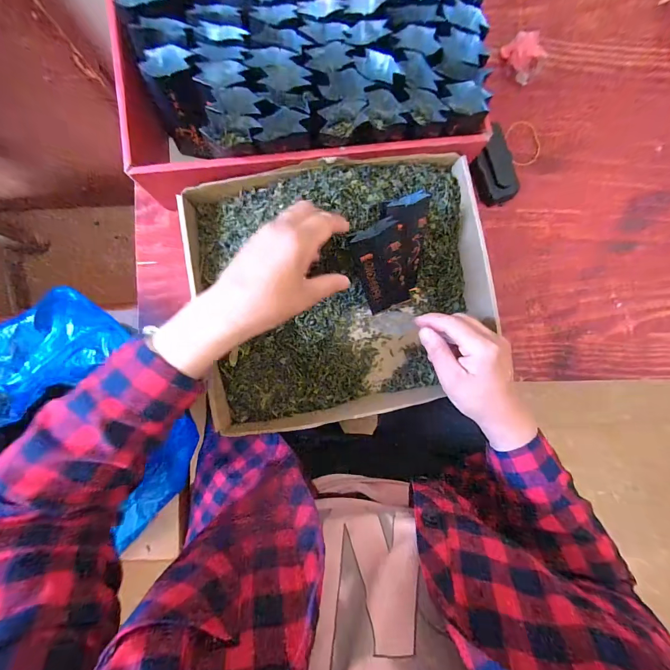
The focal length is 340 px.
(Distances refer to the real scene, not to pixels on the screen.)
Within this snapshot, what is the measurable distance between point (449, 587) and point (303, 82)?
44.0 cm

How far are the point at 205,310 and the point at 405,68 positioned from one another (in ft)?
1.020

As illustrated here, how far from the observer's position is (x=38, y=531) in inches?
9.10

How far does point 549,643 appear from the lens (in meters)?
0.203

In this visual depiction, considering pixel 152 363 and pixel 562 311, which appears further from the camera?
pixel 562 311

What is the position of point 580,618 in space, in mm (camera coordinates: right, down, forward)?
(152, 176, 213)

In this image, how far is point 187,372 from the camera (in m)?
0.260

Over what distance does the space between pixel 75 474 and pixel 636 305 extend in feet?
2.203

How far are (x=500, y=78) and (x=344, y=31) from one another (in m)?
0.271

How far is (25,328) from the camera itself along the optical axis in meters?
0.388

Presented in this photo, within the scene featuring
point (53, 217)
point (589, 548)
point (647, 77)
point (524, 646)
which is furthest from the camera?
point (53, 217)

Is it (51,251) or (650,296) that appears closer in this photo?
(650,296)

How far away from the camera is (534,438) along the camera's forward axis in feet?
1.113

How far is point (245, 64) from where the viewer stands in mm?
337

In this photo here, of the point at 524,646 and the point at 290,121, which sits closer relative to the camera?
the point at 524,646

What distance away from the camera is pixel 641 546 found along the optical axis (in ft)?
3.843

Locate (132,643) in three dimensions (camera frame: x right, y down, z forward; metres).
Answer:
(-0.105, 0.160, 0.178)

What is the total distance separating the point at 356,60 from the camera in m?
0.342

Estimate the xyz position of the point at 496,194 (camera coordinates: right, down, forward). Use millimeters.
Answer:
(217, -189, 462)

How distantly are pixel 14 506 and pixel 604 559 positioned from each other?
0.482 metres

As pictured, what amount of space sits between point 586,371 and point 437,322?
0.265 metres

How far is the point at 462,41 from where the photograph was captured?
0.352m

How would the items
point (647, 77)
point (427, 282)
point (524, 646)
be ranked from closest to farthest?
point (524, 646), point (427, 282), point (647, 77)
